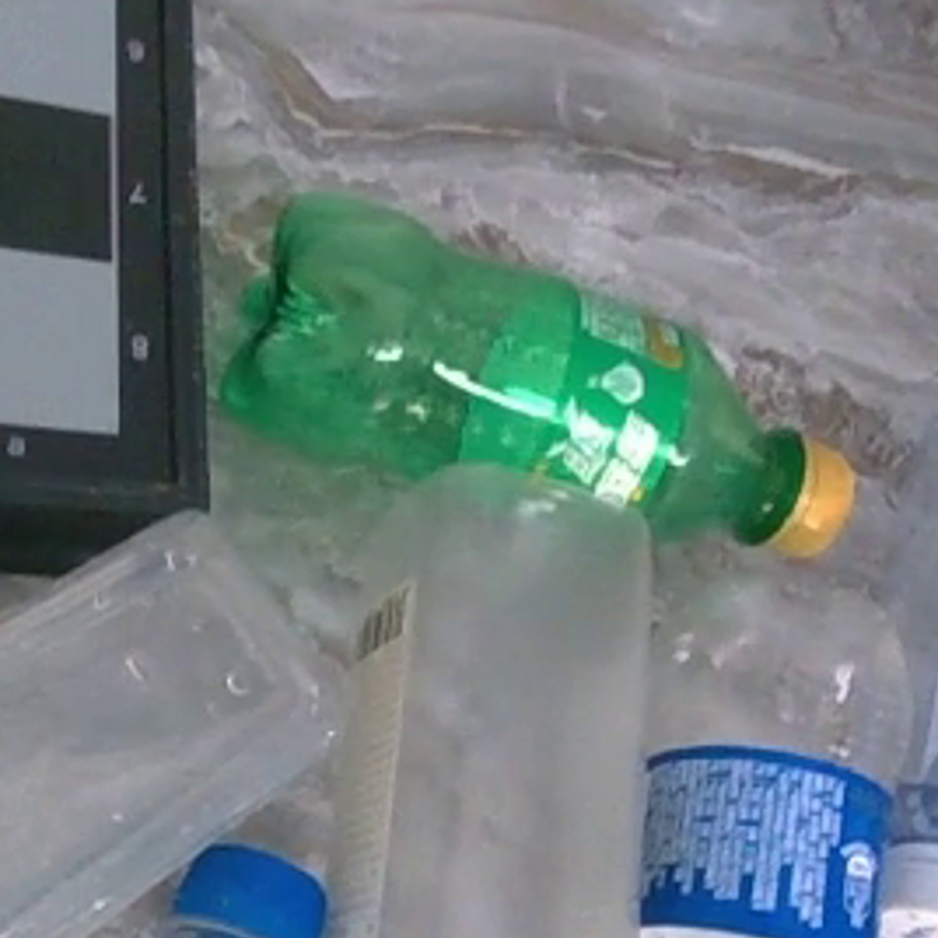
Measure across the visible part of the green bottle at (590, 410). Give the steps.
Real span ≈ 16.2 cm
Opposite edges: (245, 295), (853, 498)
Span in the image = √((853 - 245)² + (498 - 295)²) = 641 px
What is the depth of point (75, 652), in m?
0.25
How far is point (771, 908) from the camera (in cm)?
28.5
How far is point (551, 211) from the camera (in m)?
0.41
